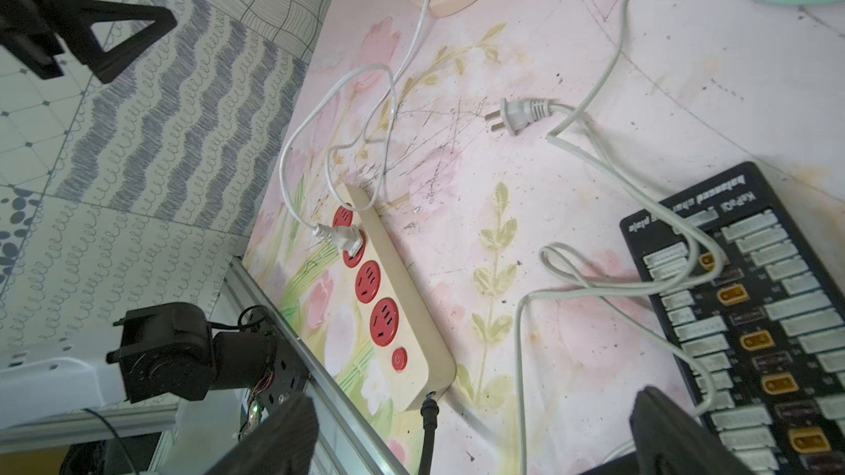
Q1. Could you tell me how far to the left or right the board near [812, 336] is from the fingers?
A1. 13.7 centimeters right

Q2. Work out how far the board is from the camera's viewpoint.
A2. 13.7 centimeters

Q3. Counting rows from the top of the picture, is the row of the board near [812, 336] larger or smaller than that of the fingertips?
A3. smaller

